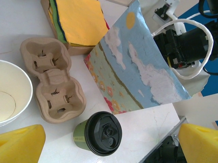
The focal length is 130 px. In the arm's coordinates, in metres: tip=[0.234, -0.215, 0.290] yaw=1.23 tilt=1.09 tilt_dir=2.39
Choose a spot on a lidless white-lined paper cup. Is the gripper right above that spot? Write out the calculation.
Lidless white-lined paper cup: pixel (10, 91)
Going straight down, the gripper lands at: (35, 146)
Error right in the picture ≈ -0.075 m
Error up in the picture ≈ 0.089 m
Picture right, in the arm's axes = (cos(yaw), sin(yaw)) = (cos(1.23), sin(1.23)) = (0.334, 0.942)
Picture up, in the arm's axes = (-sin(yaw), cos(yaw)) = (-0.942, 0.334)
Move = error right * picture right + error up * picture up = -0.075 * (0.334, 0.942) + 0.089 * (-0.942, 0.334) = (-0.109, -0.041) m
Goal = tip + move = (0.234, -0.215) + (-0.109, -0.041) = (0.125, -0.256) m
Length of the move = sqrt((-0.109)^2 + (-0.041)^2) = 0.116 m
Lined up (within 0.02 m)? 0.116 >= 0.02, so no
